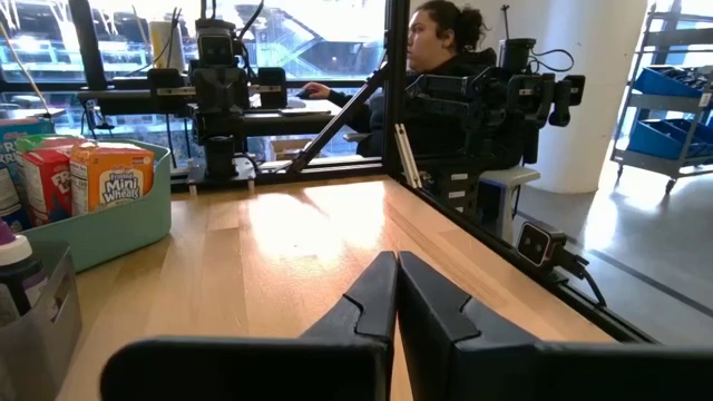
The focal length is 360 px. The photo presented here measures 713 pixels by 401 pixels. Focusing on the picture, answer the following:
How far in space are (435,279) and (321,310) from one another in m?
0.31

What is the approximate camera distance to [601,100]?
3.11 m

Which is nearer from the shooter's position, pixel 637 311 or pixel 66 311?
pixel 66 311

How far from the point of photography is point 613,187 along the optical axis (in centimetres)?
348.8

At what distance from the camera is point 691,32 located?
305.4cm

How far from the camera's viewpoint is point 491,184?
95.7 cm

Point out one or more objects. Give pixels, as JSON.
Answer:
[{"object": "person", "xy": [449, 62]}]

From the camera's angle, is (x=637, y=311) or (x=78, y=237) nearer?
(x=78, y=237)

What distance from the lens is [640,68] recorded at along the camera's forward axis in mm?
3284

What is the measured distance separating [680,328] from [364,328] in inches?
88.29

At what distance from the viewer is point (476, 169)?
35.95 inches

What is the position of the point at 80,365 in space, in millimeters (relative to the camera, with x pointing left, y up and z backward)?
(232, -134, -296)

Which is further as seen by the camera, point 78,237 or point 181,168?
point 181,168

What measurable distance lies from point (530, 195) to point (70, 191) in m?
3.42

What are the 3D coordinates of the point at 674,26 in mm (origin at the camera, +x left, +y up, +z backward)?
(-2719, 1538, -3086)

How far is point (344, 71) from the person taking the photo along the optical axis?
3.23 meters

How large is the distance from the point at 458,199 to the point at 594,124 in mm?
3008

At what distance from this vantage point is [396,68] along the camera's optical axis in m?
0.74
